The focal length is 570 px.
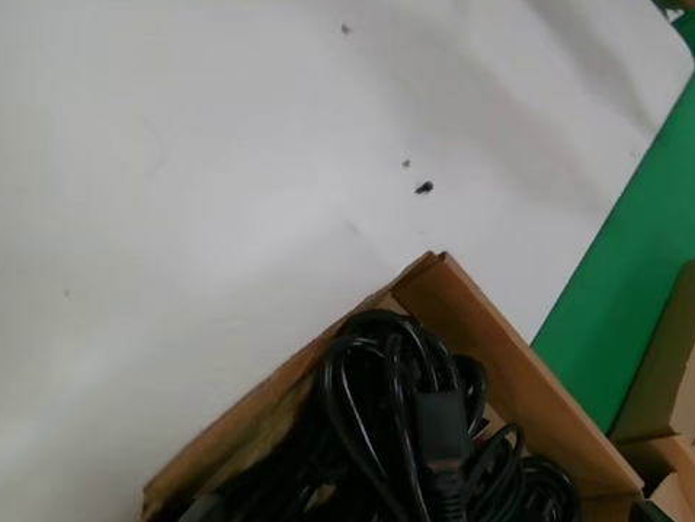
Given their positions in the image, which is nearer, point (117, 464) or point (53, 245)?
point (117, 464)

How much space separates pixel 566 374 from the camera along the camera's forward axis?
0.390 meters

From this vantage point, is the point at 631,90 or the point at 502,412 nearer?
the point at 502,412

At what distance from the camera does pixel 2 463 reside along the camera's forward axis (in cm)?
22.7

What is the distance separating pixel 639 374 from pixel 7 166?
425 millimetres

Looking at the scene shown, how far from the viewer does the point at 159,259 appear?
0.288m

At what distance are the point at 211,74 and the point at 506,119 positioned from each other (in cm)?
25.1

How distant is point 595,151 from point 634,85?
6.49 inches

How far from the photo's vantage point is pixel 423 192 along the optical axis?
394mm

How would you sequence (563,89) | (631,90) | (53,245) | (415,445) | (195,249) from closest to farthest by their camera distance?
1. (415,445)
2. (53,245)
3. (195,249)
4. (563,89)
5. (631,90)

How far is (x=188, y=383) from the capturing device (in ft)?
0.888

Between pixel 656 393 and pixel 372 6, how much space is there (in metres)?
0.358

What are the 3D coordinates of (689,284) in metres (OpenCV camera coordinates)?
(0.296, 0.020, 0.469)

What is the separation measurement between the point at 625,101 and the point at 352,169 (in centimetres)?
39.2

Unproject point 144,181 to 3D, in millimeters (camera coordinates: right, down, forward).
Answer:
(-103, -41, 301)

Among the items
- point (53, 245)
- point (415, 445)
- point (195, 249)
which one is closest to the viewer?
point (415, 445)

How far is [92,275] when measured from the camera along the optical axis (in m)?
0.270

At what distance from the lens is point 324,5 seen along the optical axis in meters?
0.422

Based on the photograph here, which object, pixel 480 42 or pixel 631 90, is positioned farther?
pixel 631 90

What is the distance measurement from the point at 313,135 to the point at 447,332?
150 millimetres

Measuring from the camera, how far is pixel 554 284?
42.2 cm

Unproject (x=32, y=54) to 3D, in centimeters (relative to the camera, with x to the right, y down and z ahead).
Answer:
(-15.8, -10.4, 29.9)

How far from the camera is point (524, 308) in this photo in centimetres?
39.6
